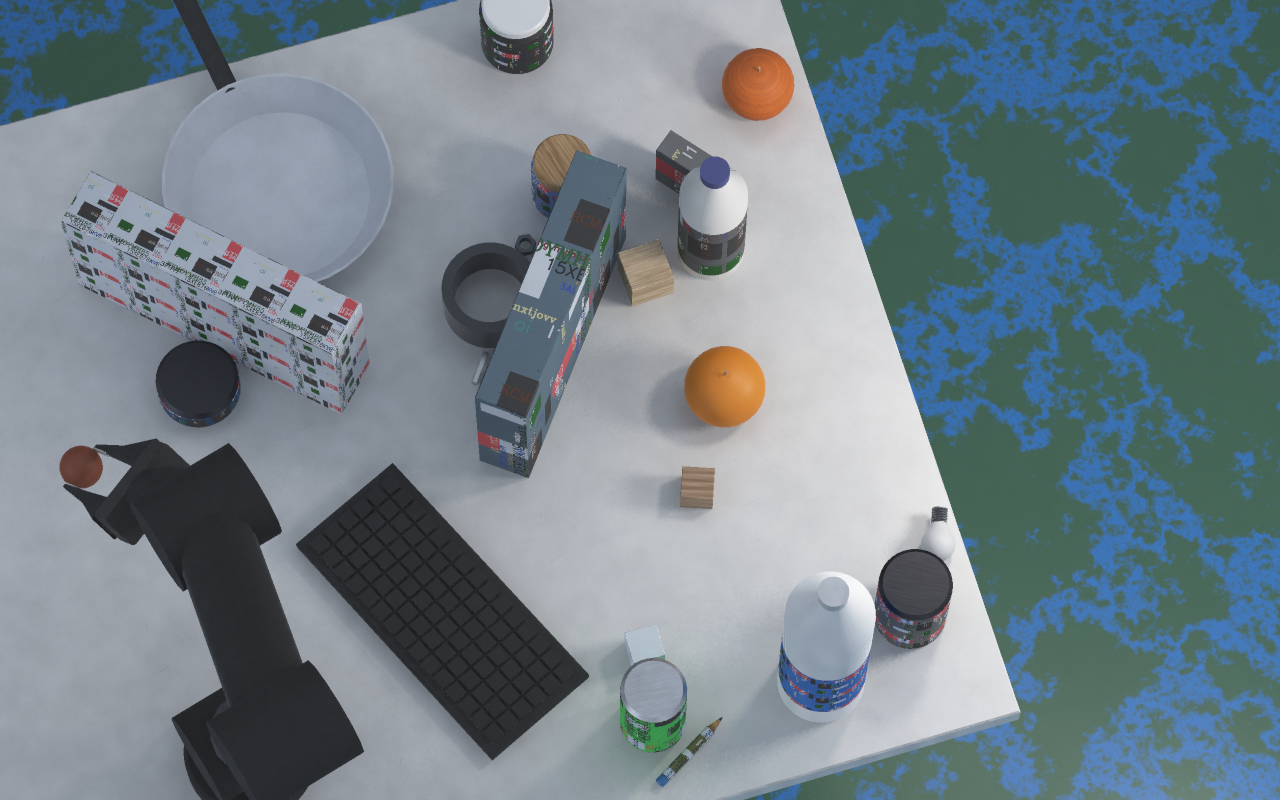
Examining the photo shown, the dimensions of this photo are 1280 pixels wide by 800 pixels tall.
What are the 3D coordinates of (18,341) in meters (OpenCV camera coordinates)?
(-0.641, -0.060, 5.152)

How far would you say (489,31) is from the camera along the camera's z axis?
5172 millimetres

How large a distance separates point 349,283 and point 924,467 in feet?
2.049

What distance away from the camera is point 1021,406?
582.8cm

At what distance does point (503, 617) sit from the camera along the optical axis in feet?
16.537

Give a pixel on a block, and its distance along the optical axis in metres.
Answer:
(697, 487), 5.069 metres

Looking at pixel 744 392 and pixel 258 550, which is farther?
pixel 744 392

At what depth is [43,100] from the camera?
234.13 inches

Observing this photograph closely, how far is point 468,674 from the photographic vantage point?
197.67 inches

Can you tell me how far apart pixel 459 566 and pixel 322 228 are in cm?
39.9

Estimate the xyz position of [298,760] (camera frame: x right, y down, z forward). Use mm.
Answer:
(-308, 325, 4510)

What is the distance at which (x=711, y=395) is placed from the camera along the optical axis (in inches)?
199.29

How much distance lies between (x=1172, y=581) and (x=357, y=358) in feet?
3.808

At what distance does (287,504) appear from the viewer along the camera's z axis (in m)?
5.096

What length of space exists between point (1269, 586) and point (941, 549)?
32.53 inches

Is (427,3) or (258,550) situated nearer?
(258,550)

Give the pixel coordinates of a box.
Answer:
(551, 314)

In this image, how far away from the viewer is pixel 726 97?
5.200 meters

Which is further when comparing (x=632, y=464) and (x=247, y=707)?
(x=632, y=464)
